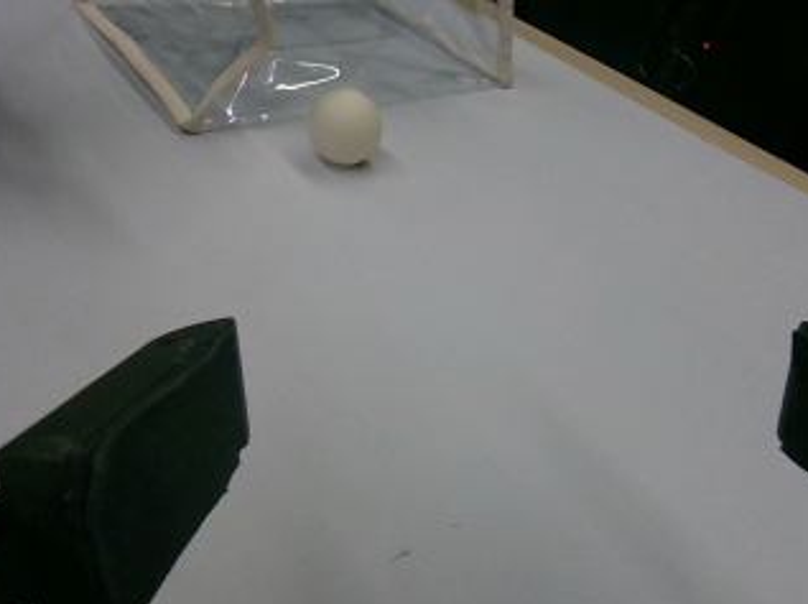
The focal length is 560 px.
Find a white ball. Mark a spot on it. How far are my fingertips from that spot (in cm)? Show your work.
Where the fingertips would meet: at (509, 337), depth ~ 11.2 cm
White ball: at (345, 118), depth ~ 28.7 cm
Ahead = object depth - fingertip depth = 28.7 - 11.2 = 17.5 cm
Right of the fingertips ~ -7.1 cm
Down from the fingertips ~ -10.3 cm
Total distance = sqrt(ahead**2 + right**2 + down**2) = sqrt(17.5**2 + (-7.1)**2 + (-10.3)**2) = 21.5 cm
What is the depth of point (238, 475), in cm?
17.3
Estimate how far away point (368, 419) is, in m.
0.20
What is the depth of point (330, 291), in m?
0.24
